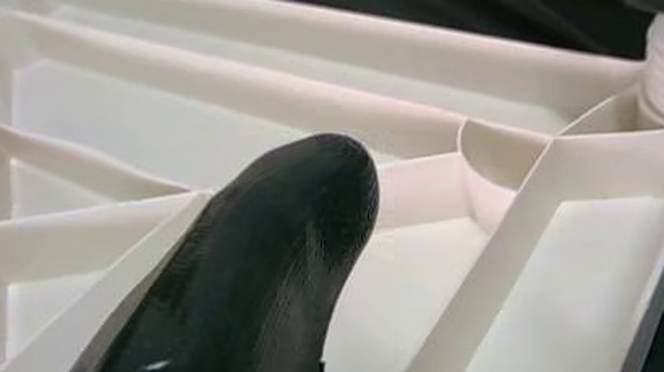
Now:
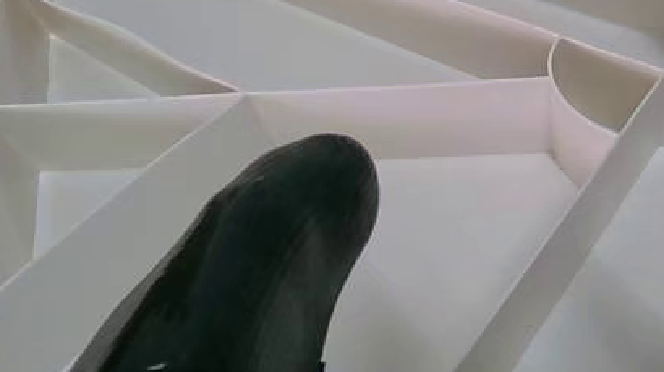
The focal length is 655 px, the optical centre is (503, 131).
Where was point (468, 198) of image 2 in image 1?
[401, 261]
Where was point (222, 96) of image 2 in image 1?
[178, 196]
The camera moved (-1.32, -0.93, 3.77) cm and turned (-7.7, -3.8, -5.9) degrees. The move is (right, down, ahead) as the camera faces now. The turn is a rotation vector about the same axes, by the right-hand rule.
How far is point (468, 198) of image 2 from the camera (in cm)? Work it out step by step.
In image 1: (401, 261)
Lens distortion: small
With the camera's turn undone = (401, 261) rotated by (7.7, 3.8, 5.9) degrees = (438, 162)
Disparity in y = 162 - 198 = -36 px
Pixels from centre = 162 - 131 = 31 px
Depth = (focal length × move down - pixels from centre × move ahead) / disparity = (655 × (-0.93) - 31 × 3.77) / (-36) = (-609.15 - 116.87) / (-36) = -726.02 / (-36) = 20.2 cm
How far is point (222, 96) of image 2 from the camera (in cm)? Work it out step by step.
In image 1: (178, 196)
Lens distortion: small
With the camera's turn undone = (178, 196) rotated by (7.7, 3.8, 5.9) degrees = (230, 77)
Disparity in y = 77 - 96 = -19 px
Pixels from centre = 77 - 131 = -54 px
Depth = (focal length × move down - pixels from centre × move ahead) / disparity = (655 × (-0.93) - (-54) × 3.77) / (-19) = (-609.15 - (-203.58)) / (-19) = -405.57 / (-19) = 21.3 cm
